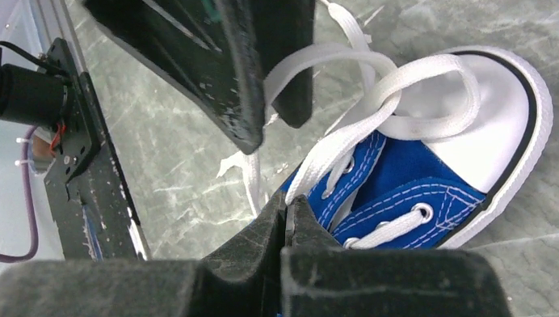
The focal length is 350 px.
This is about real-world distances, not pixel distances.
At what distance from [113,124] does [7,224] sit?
0.850ft

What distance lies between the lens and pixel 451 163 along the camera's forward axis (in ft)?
0.469

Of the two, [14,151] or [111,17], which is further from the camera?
[14,151]

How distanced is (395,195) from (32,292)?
0.136m

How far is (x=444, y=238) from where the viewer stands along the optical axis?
0.151 meters

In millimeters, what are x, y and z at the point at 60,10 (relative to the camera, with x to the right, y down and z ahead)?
(-307, -207, 510)

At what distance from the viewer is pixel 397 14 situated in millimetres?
212

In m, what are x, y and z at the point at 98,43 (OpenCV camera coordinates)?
(-0.215, -0.138, 0.432)

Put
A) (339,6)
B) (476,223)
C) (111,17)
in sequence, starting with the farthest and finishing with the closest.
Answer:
(339,6), (476,223), (111,17)

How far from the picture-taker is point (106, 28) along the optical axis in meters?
0.126

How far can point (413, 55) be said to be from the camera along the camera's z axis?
20.3cm

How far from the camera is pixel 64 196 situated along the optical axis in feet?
1.369

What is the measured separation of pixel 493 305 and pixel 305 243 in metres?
0.061

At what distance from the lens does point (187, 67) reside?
0.129m

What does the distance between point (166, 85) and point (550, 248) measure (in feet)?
1.046

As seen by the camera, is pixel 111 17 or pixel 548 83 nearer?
pixel 111 17

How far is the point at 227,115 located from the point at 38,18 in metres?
0.580

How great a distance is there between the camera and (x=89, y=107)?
42.1cm

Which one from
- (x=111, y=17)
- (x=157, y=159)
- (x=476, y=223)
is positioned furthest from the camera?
(x=157, y=159)

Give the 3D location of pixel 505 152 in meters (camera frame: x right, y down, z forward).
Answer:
(0.093, -0.002, 0.137)

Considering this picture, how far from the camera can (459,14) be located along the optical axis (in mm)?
190

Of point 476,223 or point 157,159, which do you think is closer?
point 476,223

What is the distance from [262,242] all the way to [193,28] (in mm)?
74
